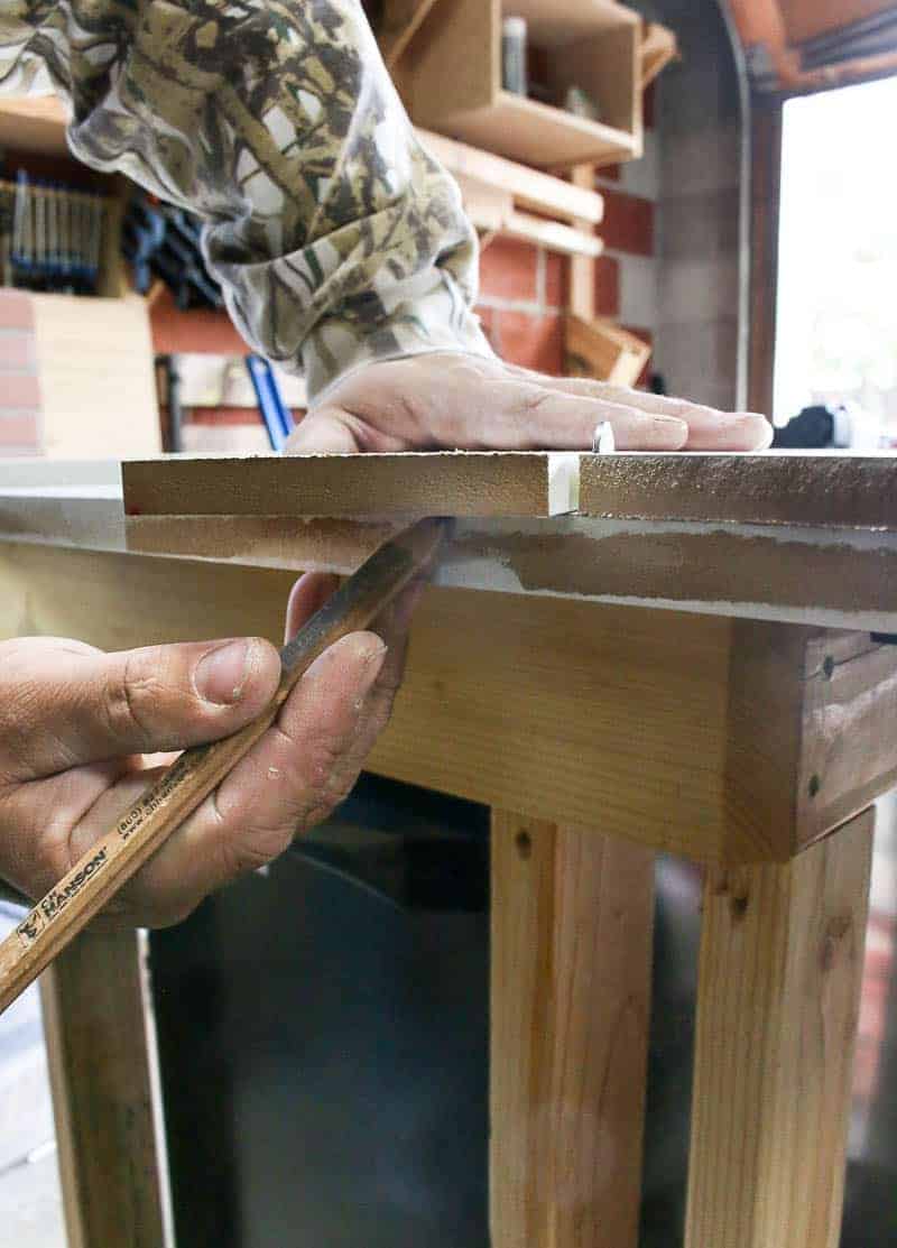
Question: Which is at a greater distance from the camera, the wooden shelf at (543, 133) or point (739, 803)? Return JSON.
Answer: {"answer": "wooden shelf at (543, 133)"}

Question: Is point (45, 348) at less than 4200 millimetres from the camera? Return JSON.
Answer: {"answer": true}

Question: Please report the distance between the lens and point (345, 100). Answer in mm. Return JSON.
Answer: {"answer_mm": 1115}

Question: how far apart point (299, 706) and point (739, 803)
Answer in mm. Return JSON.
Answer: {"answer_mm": 261}

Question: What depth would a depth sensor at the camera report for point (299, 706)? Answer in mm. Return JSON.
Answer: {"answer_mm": 793}

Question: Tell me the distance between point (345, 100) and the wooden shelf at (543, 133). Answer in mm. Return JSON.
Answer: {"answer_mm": 1356}

